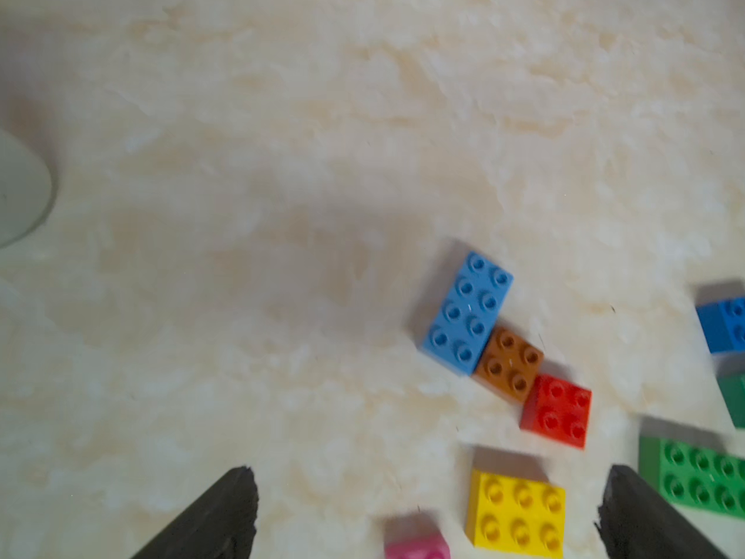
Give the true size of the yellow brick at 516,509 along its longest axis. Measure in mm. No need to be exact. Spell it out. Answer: fifty millimetres
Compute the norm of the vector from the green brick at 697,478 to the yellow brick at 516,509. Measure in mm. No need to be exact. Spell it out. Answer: one hundred eleven millimetres
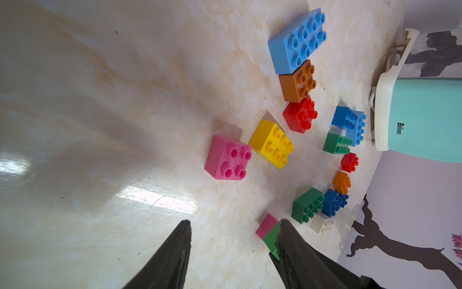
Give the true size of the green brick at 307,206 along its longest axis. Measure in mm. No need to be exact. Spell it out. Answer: sixty-eight millimetres
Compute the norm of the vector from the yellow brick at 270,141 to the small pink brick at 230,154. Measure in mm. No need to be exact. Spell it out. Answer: fifty-three millimetres
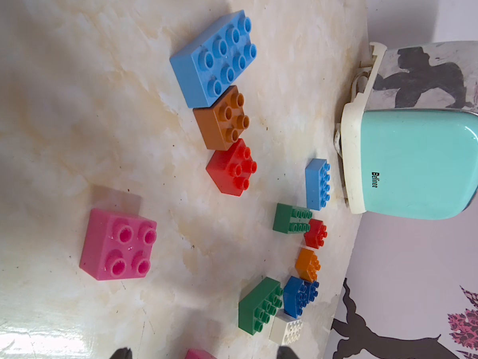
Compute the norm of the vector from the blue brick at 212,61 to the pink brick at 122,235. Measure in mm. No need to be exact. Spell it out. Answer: one hundred nine millimetres
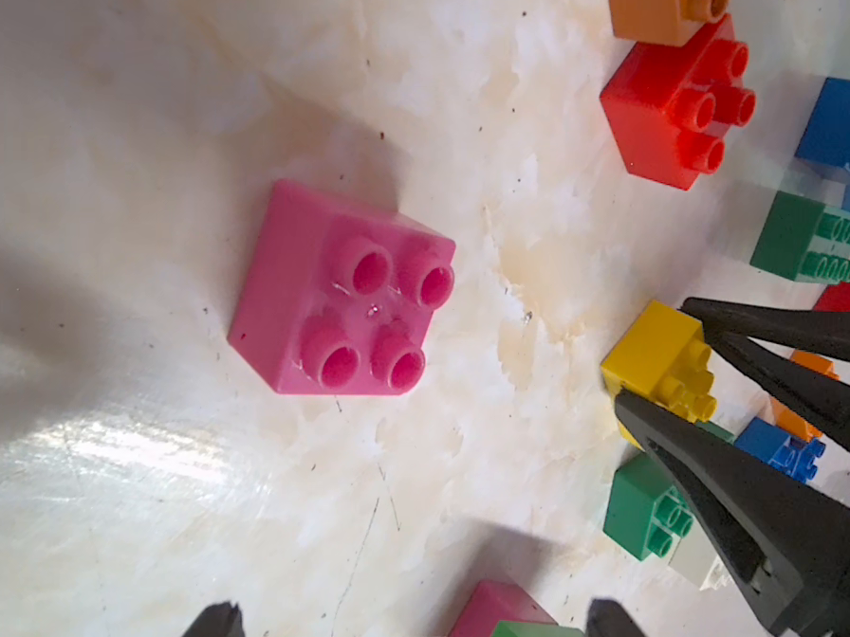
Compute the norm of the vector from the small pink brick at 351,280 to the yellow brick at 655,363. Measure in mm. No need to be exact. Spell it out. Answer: one hundred forty-six millimetres
